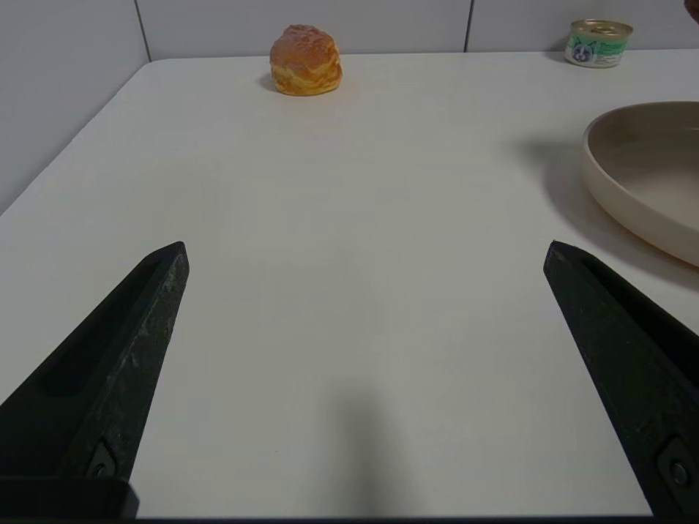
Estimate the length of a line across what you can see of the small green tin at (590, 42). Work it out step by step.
Real size ≈ 6.6 cm
Opposite edges: (568, 38), (625, 49)
Size in pixels = √((625 − 568)² + (49 − 38)²) = 58 px
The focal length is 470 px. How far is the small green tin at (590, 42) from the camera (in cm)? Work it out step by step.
Depth = focal length × real size ÷ size in pixels = 470 × 6.6 ÷ 58 = 53.5 cm
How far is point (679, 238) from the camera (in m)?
0.277
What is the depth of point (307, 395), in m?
0.237
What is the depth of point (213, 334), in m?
0.267
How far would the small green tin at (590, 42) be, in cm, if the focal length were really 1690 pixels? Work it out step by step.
Depth = focal length × real size ÷ size in pixels = 1690 × 6.6 ÷ 58 = 192.3 cm
